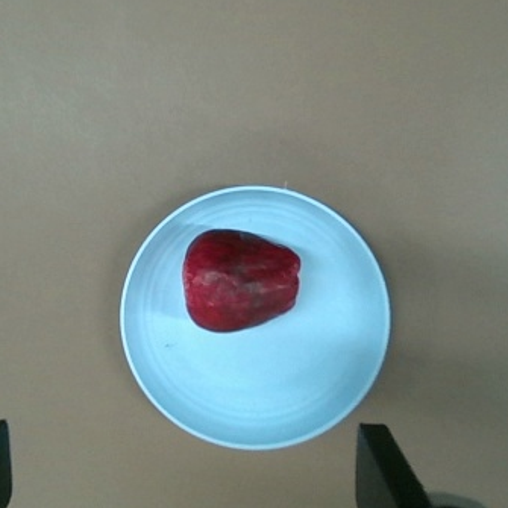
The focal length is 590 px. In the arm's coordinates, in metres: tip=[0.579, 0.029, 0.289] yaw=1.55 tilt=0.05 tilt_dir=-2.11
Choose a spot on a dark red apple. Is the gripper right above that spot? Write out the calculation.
Dark red apple: at (240, 278)
Going straight down, the gripper lands at: (220, 313)
Gap right in the picture ≈ 0.013 m
Gap up in the picture ≈ 0.023 m
Picture right, in the arm's axes = (cos(yaw), sin(yaw)) = (cos(1.55), sin(1.55)) = (0.021, 1.000)
Picture up, in the arm's axes = (-sin(yaw), cos(yaw)) = (-1.000, 0.021)
Move = gap right * picture right + gap up * picture up = 0.013 * (0.021, 1.000) + 0.023 * (-1.000, 0.021) = (-0.023, 0.013) m
New position = tip + move = (0.579, 0.029) + (-0.023, 0.013) = (0.556, 0.042) m
Distance to move = sqrt((-0.023)^2 + 0.013^2) = 0.026 m
Lined up (within 0.02 m)? 0.026 >= 0.02, so no
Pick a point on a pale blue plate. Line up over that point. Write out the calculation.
Pale blue plate: at (267, 387)
Going straight down, the gripper lands at: (220, 313)
Gap right in the picture ≈ 0.032 m
Gap up in the picture ≈ -0.073 m
Picture right, in the arm's axes = (cos(yaw), sin(yaw)) = (cos(1.55), sin(1.55)) = (0.021, 1.000)
Picture up, in the arm's axes = (-sin(yaw), cos(yaw)) = (-1.000, 0.021)
Move = gap right * picture right + gap up * picture up = 0.032 * (0.021, 1.000) + (-0.073) * (-1.000, 0.021) = (0.074, 0.030) m
New position = tip + move = (0.579, 0.029) + (0.074, 0.030) = (0.653, 0.059) m
Distance to move = sqrt(0.074^2 + 0.030^2) = 0.080 m
Lined up before moving (within 0.02 m)? 0.080 >= 0.02, so no
